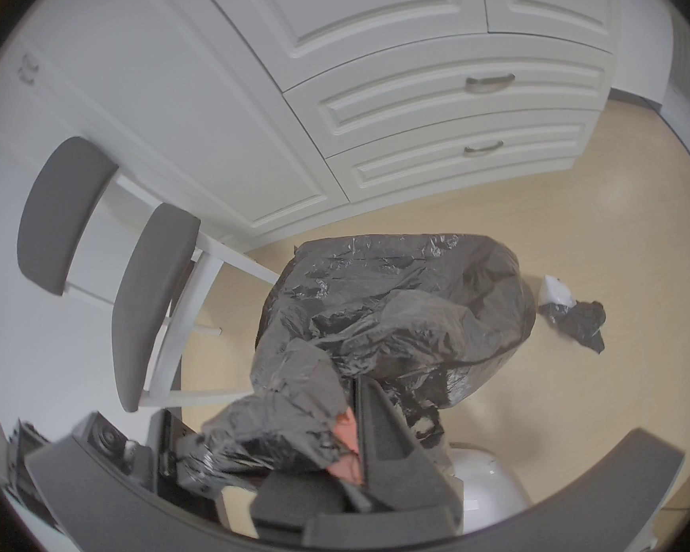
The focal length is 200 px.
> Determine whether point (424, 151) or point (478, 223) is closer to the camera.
point (424, 151)
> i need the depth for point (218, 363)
around 733 millimeters
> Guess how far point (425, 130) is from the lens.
around 387 millimeters
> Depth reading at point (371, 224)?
around 657 millimeters
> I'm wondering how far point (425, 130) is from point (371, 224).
around 330 millimeters
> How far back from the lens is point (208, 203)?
around 547 millimeters
